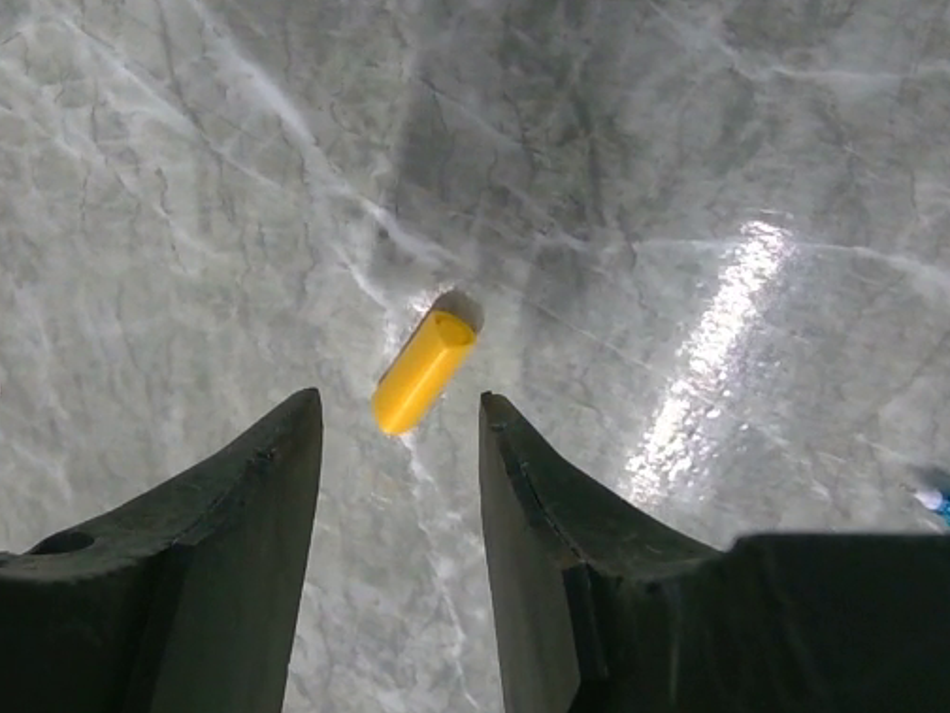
Prompt: Locate a small yellow cap with one point. Write "N/A" for anything that's not in the picture.
Response: (426, 372)

